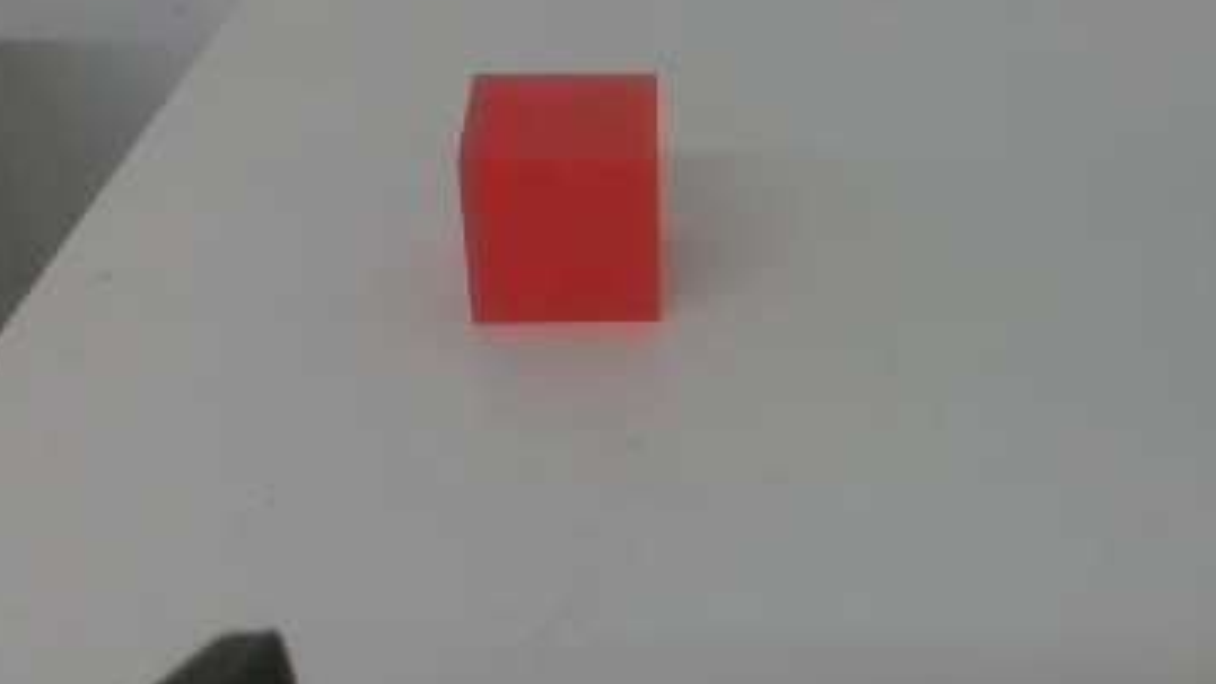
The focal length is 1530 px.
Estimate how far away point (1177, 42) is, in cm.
58.9
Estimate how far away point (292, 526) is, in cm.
34.7
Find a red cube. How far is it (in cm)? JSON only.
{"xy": [557, 154], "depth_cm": 38.5}
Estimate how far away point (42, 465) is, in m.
0.36
